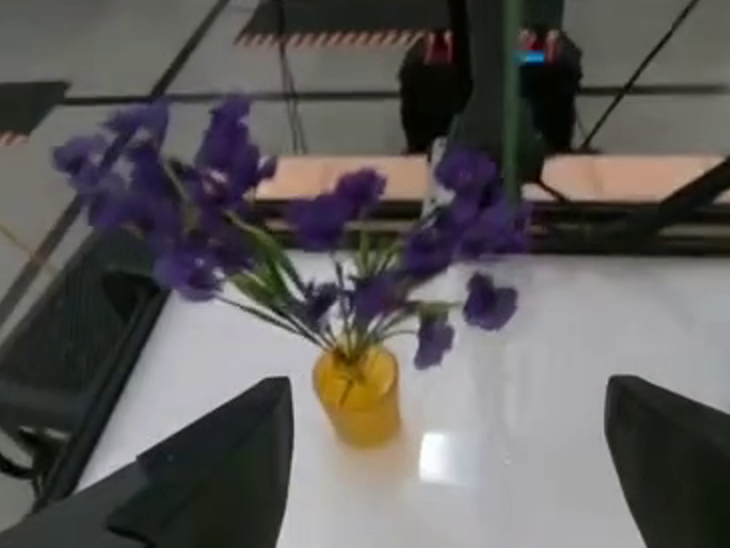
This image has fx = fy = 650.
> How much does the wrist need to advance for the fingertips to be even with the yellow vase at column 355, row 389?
The yellow vase at column 355, row 389 is 37.3 cm ahead.
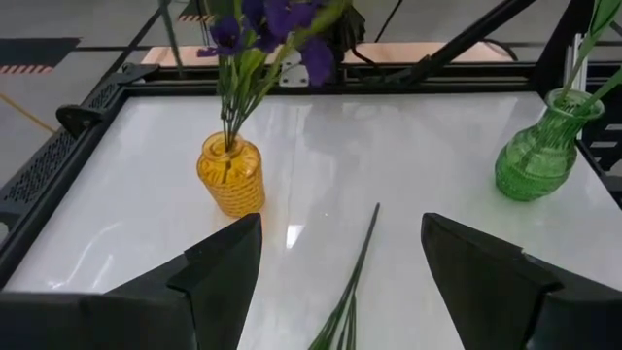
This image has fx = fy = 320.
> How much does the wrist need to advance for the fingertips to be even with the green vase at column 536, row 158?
The green vase at column 536, row 158 is 23.7 cm ahead.
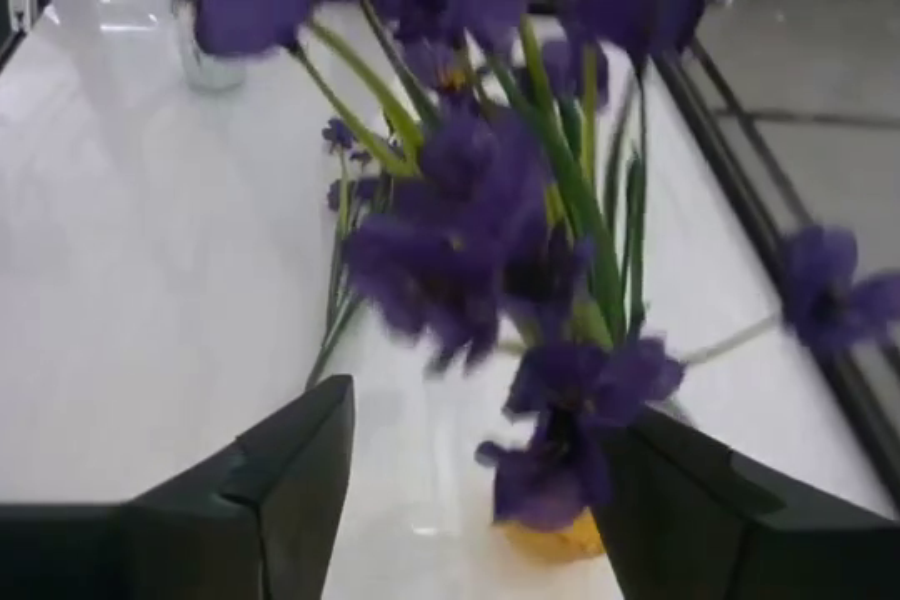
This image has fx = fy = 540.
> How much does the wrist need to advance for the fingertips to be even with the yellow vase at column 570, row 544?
The yellow vase at column 570, row 544 is 11.7 cm ahead.
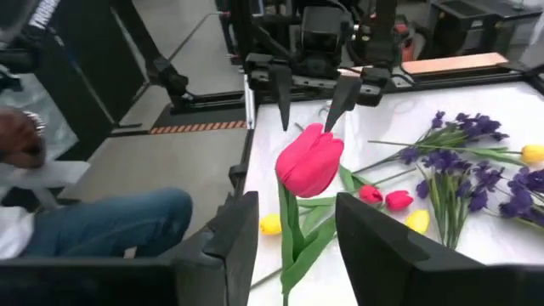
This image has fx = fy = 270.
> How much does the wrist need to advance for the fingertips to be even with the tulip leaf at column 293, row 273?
The tulip leaf at column 293, row 273 is 6.5 cm ahead.
